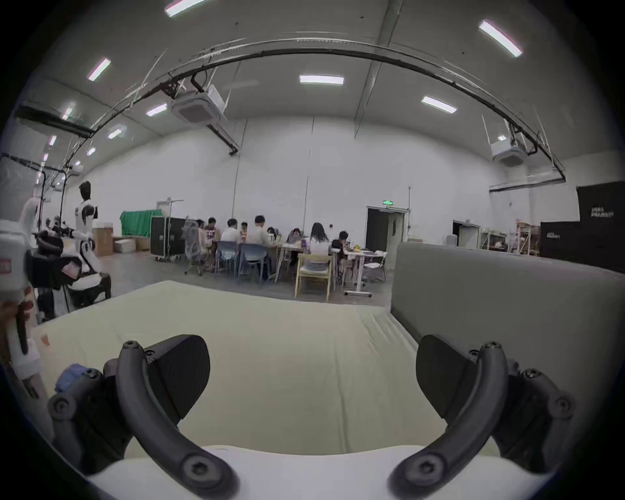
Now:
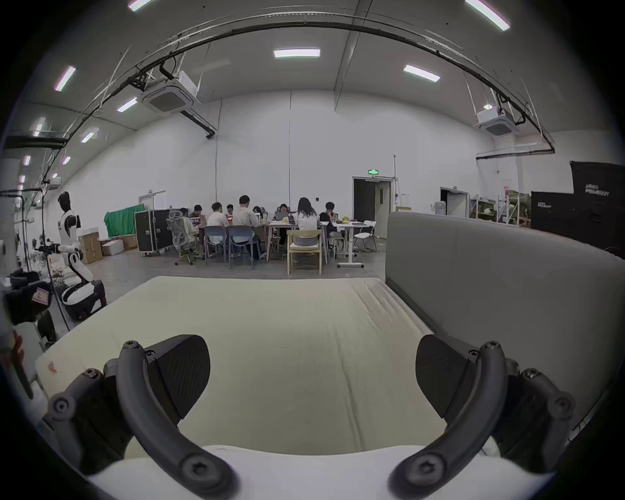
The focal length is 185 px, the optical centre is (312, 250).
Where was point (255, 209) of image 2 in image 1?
[269, 230]
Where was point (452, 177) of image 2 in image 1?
[465, 210]
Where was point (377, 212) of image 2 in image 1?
[389, 243]
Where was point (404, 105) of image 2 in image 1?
[420, 137]
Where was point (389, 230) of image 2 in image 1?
[397, 258]
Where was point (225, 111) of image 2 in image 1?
[249, 130]
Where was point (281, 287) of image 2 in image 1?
[287, 306]
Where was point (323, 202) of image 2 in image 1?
[337, 231]
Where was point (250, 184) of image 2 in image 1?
[266, 204]
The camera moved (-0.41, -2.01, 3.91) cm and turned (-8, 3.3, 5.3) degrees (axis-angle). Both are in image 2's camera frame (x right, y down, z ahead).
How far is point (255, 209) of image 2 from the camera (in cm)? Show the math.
Same point in image 1: (269, 230)
Lens distortion: small
Without the rotation = (269, 230) rotated by (8, -3.3, -5.3) degrees = (253, 208)
Parallax in x = 253 - 255 = -2 px, too small to triangulate
Estimated depth ≈ 488.4 cm
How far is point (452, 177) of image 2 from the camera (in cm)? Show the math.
Same point in image 1: (465, 210)
Lens distortion: too large to triangulate
Estimated depth ≈ 586.0 cm
